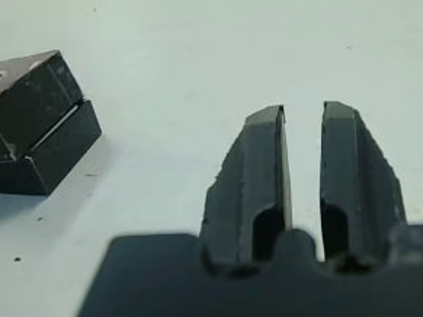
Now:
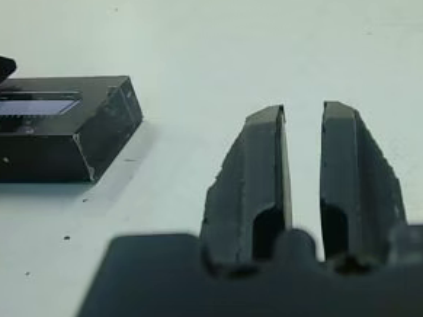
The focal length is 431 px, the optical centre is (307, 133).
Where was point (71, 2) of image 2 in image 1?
out of view
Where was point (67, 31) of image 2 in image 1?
[43, 29]
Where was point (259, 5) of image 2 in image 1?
[243, 9]
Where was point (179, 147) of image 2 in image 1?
[146, 162]
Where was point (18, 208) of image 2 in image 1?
out of view
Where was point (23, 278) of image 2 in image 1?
out of view
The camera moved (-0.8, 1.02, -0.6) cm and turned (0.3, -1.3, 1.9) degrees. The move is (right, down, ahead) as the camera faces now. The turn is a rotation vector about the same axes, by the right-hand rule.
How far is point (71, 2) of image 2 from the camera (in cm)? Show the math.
Match in image 1: out of view, so can't triangulate
Estimated depth ≈ 42.2 cm
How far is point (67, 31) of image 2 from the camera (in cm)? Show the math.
Match in image 1: (43, 29)
Lens distortion: small
With the camera's turn undone = (43, 29) rotated by (-0.3, 1.3, -1.9) degrees = (53, 41)
Disparity in x = 53 - 67 = -14 px
Pixels from centre = 53 - 307 = -254 px
Depth = (focal length * move right - pixels from centre * move ahead) / disparity = (431 * (-0.8) - (-254) * (-0.6)) / (-14) = (-344.8 - 152.4) / (-14) = -497.2 / (-14) = 35.5 cm
